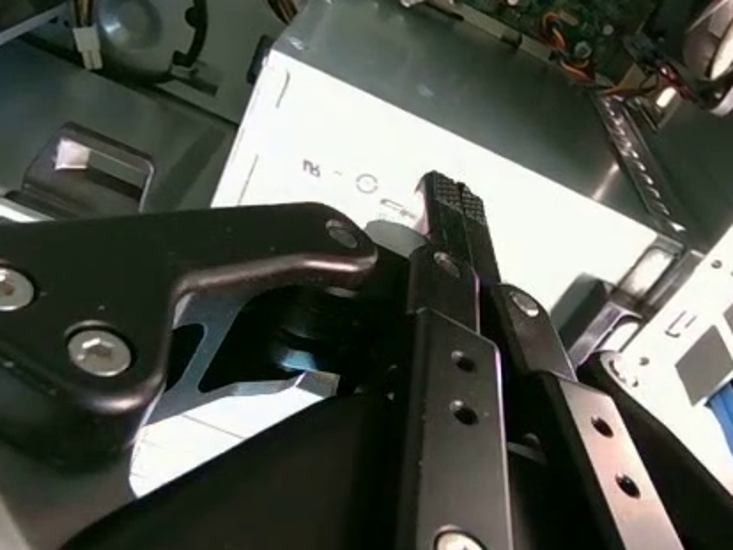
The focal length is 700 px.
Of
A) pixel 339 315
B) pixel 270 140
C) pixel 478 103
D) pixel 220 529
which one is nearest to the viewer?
pixel 220 529

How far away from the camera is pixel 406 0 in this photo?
28.8 centimetres

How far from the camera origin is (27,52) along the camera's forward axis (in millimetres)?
336

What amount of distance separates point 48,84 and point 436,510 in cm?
31.7

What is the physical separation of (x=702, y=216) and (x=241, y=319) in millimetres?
179

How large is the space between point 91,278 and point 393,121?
133 millimetres

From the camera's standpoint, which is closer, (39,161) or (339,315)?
(339,315)

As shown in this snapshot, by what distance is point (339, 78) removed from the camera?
0.198 m

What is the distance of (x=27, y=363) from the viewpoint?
6.8 cm

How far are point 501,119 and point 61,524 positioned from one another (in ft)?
0.645

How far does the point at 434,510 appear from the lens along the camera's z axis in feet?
0.221

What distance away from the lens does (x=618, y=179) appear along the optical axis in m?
0.235

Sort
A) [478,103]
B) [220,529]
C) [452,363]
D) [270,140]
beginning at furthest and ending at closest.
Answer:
[478,103]
[270,140]
[452,363]
[220,529]

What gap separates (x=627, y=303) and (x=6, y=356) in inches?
7.48

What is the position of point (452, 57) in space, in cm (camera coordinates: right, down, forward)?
(3.3, -8.3, 26.5)

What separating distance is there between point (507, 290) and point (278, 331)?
1.71 inches

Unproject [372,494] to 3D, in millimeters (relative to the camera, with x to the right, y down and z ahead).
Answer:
(1, 24, 76)

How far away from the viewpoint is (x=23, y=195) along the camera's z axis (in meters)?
0.224

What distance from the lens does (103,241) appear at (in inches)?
3.44

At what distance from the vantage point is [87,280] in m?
0.080

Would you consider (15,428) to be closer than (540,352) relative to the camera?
Yes

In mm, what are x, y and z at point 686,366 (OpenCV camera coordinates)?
(194, 56, 414)

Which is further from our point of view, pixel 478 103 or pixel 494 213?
pixel 478 103
